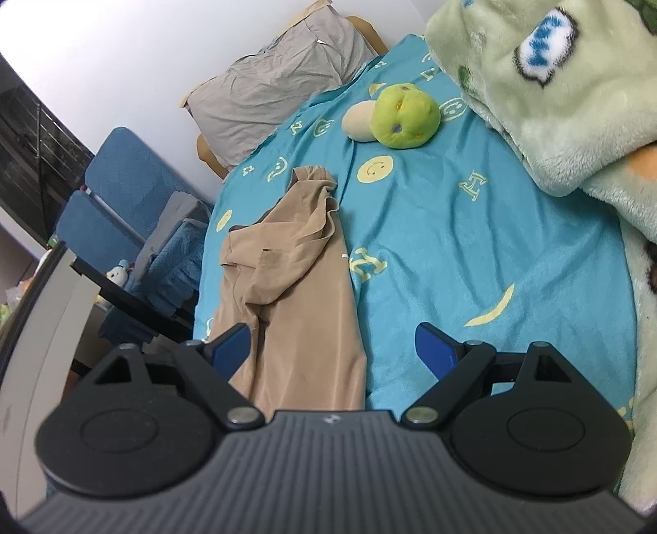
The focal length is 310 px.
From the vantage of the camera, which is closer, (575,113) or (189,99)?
(575,113)

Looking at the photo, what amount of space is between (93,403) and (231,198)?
857mm

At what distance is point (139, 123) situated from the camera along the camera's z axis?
1.07 m

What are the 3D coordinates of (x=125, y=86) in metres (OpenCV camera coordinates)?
(-0.909, -0.732, 0.947)

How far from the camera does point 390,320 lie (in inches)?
11.97

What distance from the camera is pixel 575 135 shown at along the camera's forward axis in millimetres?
152

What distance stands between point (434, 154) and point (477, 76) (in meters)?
0.18

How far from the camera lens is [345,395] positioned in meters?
0.26

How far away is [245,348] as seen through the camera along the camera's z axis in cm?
12.0

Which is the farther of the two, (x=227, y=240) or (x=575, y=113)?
(x=227, y=240)

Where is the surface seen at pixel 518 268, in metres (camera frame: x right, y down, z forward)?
(0.182, 0.014, 0.262)

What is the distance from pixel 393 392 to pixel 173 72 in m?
1.34

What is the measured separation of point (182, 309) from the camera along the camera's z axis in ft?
3.88

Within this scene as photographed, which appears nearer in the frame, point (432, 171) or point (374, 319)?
point (374, 319)

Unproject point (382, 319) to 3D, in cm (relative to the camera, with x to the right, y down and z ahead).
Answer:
(5.0, 6.8, 31.0)

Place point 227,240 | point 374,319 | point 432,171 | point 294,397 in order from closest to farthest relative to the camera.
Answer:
point 294,397, point 374,319, point 432,171, point 227,240

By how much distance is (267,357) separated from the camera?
348 mm

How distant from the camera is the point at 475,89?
0.30 m

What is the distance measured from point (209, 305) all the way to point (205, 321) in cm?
3.8

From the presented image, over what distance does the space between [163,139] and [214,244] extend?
77.9cm

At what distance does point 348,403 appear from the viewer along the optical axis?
248 millimetres

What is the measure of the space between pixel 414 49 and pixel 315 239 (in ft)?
2.55

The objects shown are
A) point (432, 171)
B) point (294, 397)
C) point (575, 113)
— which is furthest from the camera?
point (432, 171)
